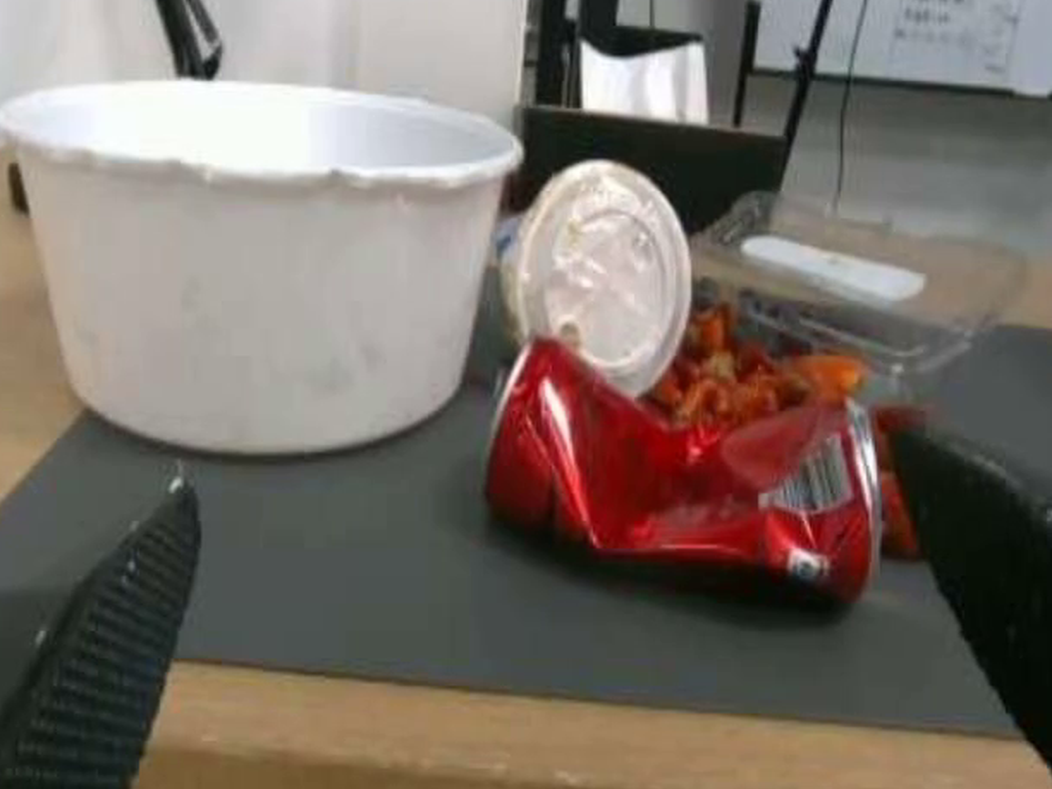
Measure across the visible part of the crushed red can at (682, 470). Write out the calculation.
Physical size ≈ 12.3 cm
Edge pixels: (494, 430), (875, 512)
Apparent size = √((875 - 494)² + (512 - 430)²) = 390 px
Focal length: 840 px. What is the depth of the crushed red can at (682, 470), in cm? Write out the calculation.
Depth = focal length · physical size / apparent size = 840 · 12.3 / 390 = 26.5 cm
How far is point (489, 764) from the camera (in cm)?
21.6
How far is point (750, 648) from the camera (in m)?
0.261
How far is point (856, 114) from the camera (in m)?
2.628
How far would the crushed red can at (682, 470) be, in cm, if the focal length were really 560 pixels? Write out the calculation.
Depth = focal length · physical size / apparent size = 560 · 12.3 / 390 = 17.7 cm
